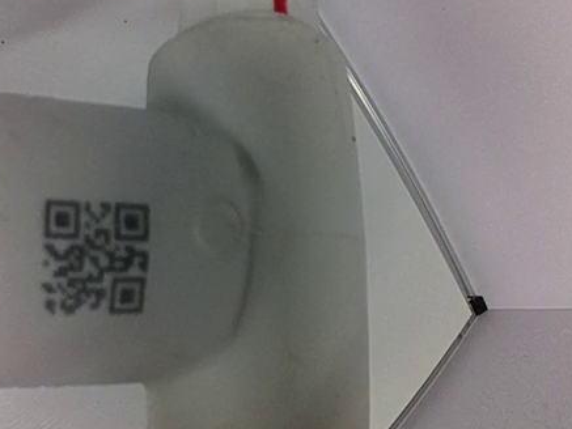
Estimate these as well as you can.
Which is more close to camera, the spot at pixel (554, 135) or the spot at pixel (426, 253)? spot at pixel (554, 135)
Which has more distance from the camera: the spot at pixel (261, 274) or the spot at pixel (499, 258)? spot at pixel (499, 258)
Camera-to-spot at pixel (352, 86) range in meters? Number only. 0.637
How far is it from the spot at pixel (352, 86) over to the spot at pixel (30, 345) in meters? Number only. 0.639
